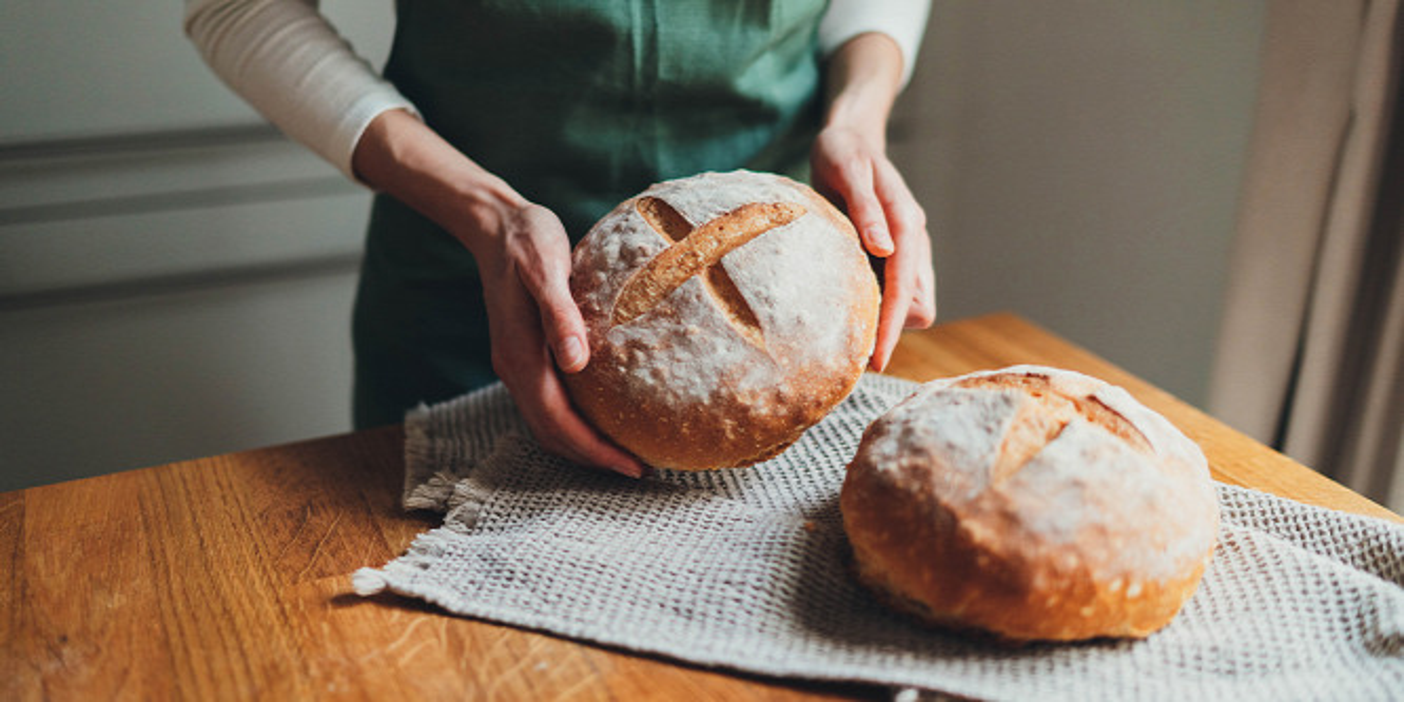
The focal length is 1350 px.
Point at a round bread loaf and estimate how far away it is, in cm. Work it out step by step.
Pixel: (1029, 507)
Endpoints: (844, 490), (1215, 528)
Size in pixels = √((1215 - 844)² + (528 - 490)²) = 373 px
True size ≈ 20.5 cm
Depth = focal length × true size / size in pixels = 1350 × 20.5 / 373 = 74.2 cm
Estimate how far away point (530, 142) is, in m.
1.039
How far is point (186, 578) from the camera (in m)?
0.825
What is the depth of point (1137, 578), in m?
0.724
